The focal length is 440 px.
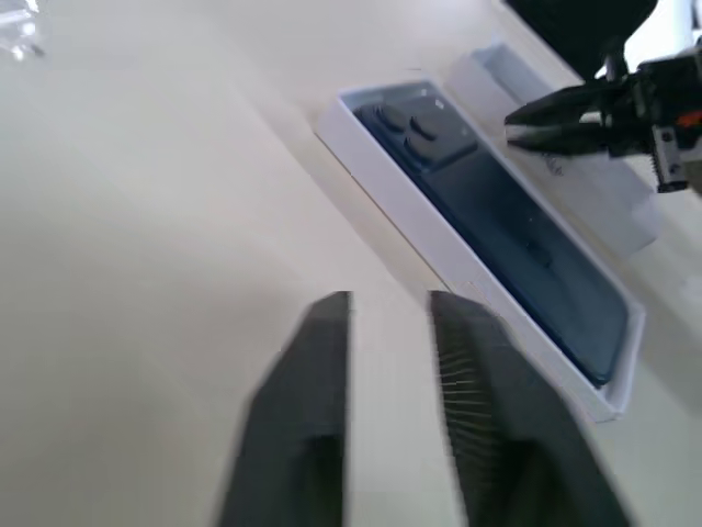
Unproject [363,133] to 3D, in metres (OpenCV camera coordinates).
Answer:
(0.005, -0.058, 0.188)

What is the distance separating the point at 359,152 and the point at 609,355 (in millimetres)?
142

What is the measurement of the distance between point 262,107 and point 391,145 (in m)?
0.064

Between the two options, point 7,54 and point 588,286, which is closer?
point 7,54

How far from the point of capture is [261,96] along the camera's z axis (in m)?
0.206

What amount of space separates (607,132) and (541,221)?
0.089m

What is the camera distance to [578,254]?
22.2cm

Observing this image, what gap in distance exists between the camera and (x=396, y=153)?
0.615 ft

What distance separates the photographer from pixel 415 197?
184 mm

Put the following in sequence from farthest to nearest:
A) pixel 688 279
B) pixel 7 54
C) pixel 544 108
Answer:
pixel 688 279
pixel 544 108
pixel 7 54

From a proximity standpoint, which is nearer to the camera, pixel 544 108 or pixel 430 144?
pixel 430 144

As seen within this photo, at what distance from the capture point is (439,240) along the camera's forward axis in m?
0.185

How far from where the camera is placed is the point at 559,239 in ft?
0.717

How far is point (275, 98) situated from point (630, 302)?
212 millimetres

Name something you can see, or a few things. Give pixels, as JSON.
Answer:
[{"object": "phone", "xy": [499, 214]}]

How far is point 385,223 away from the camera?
20.0 cm

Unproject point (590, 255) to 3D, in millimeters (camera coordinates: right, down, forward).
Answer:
(127, -6, 228)

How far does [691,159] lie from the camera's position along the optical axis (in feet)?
0.788
